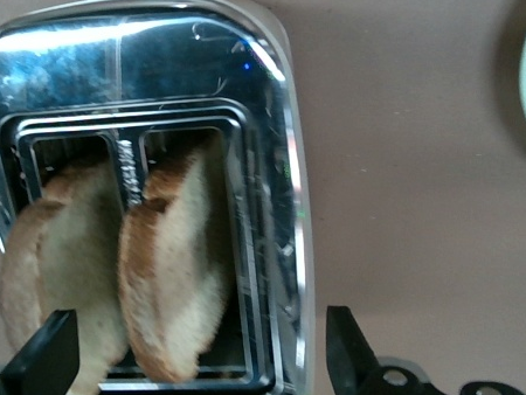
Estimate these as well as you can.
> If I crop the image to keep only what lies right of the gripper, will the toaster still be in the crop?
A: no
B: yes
A
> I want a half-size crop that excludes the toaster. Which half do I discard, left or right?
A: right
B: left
B
